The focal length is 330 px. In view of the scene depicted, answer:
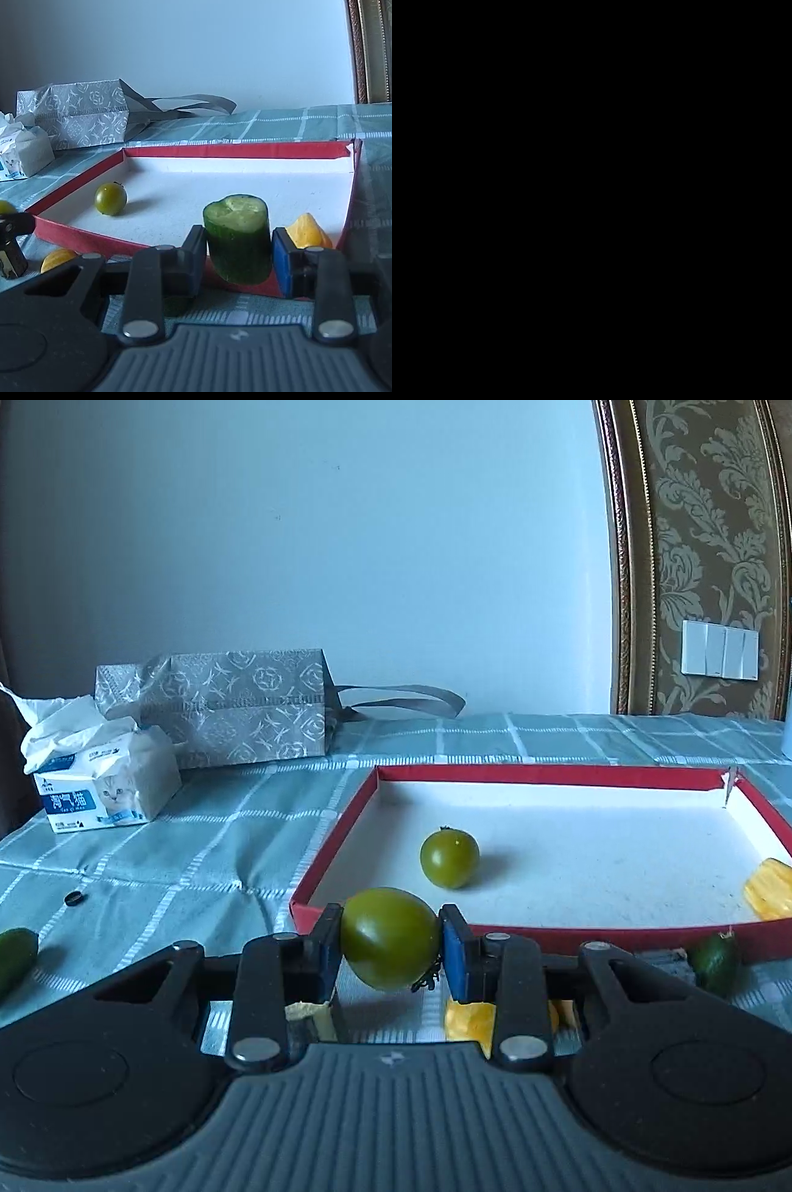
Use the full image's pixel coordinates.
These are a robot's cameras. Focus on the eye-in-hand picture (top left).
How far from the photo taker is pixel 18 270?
0.941ft

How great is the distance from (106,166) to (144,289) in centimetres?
38.2

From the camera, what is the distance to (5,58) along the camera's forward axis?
39.48 inches

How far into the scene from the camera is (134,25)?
0.787 meters

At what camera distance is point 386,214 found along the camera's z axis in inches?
9.87

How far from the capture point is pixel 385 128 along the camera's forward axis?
1.359 ft

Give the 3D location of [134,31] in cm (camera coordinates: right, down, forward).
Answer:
(-17.3, -42.5, 79.7)

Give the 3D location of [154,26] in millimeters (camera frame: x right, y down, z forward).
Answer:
(-117, -425, 771)

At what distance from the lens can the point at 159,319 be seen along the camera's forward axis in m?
0.065

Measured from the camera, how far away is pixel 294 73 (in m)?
0.700

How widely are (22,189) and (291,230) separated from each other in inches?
17.50

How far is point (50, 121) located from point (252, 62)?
0.472m

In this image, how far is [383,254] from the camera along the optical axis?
21.2cm

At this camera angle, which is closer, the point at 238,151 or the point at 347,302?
the point at 347,302

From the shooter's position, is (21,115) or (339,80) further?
(339,80)

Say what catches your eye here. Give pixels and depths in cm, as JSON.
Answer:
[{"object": "cucumber chunk", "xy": [237, 238], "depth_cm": 13.0}]

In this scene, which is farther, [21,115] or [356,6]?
[21,115]

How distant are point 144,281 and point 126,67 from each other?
0.876 meters
